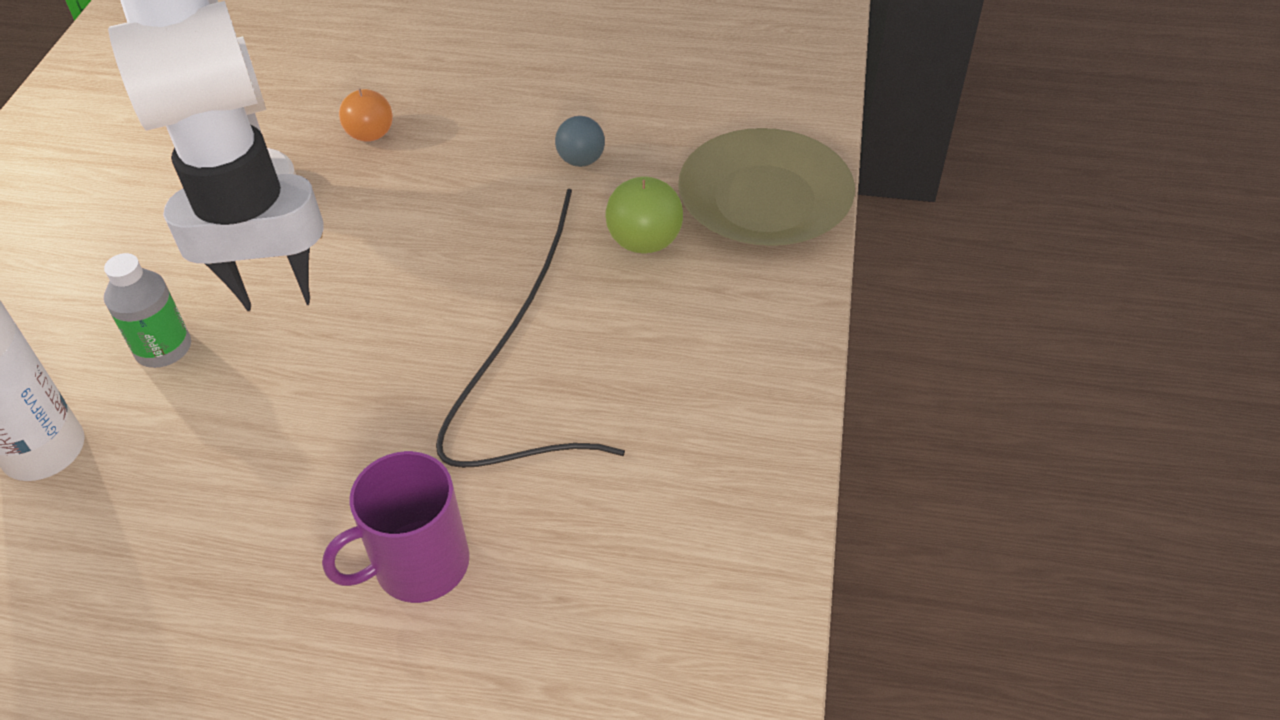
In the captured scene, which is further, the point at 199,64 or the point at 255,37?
the point at 255,37

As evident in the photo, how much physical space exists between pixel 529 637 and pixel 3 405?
1.594 ft

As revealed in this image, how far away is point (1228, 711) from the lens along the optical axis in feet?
5.05

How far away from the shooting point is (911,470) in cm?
179.8

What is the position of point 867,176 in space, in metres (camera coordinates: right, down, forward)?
(0.428, -0.345, 2.168)

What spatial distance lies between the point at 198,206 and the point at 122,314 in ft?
0.77

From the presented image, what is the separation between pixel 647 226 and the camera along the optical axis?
1.17 metres

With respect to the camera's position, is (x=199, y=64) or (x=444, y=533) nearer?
(x=199, y=64)

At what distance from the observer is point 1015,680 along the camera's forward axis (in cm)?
157.3

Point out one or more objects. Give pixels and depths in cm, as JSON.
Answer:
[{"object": "plate", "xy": [766, 186], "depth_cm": 128.4}]

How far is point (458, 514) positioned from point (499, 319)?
11.23 inches

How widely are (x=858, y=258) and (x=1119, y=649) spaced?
0.82 metres

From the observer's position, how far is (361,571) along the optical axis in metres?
0.95

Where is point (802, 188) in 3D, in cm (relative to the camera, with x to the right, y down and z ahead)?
(18.1, -19.1, 128.1)

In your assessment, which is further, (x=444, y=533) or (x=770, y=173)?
(x=770, y=173)

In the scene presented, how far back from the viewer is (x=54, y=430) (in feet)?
3.37

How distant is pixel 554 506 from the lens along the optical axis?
1.02m

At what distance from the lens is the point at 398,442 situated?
106.9 centimetres
